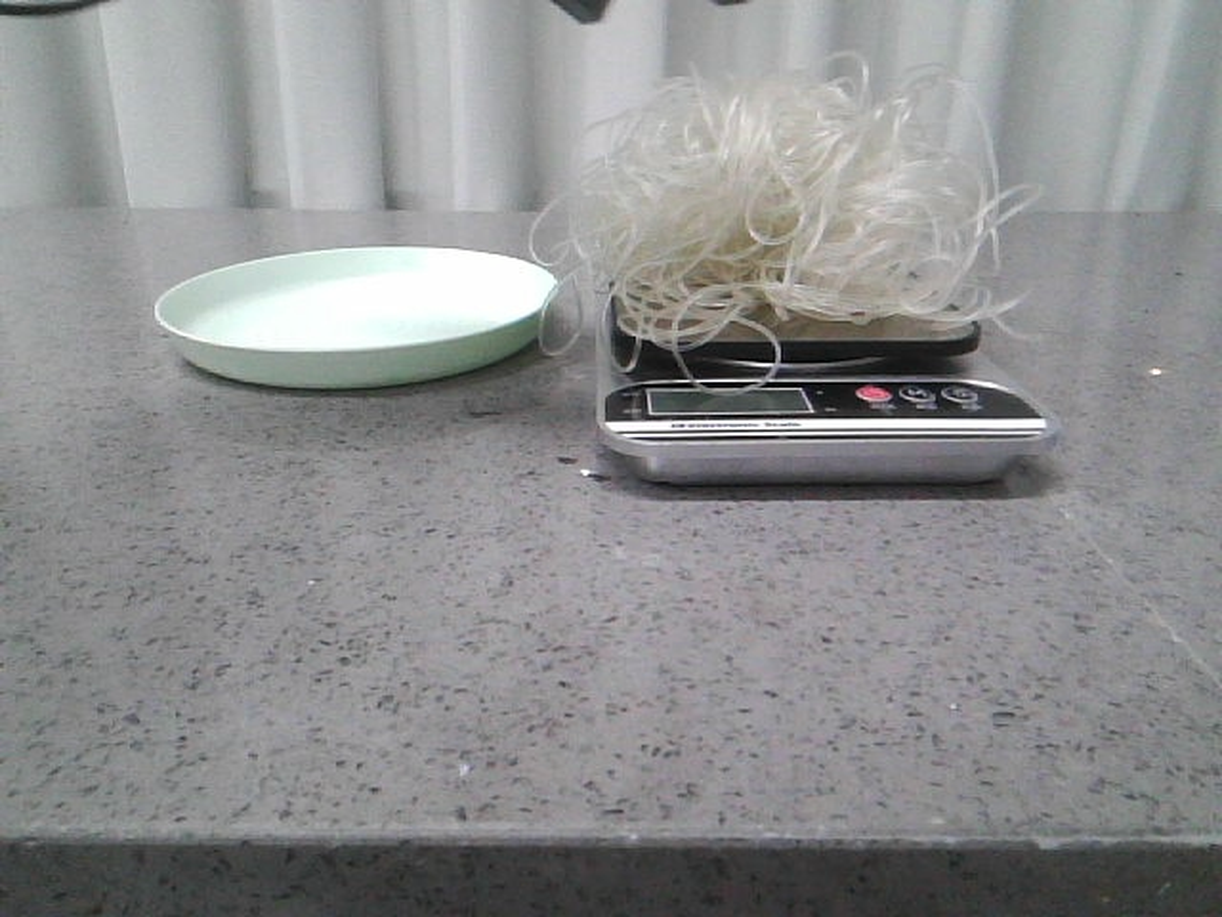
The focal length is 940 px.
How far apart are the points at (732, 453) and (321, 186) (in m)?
0.59
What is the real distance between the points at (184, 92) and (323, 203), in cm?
13.2
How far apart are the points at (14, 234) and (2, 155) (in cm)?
6.2
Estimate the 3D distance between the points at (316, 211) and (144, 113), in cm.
14.6
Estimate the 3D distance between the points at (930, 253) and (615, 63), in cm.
47.7
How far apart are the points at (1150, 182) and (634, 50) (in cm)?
42.4
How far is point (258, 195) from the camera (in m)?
0.82
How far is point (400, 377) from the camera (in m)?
0.38
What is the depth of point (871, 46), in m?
0.77
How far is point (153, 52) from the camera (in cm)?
72.3
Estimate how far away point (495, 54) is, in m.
0.73
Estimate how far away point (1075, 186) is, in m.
0.81
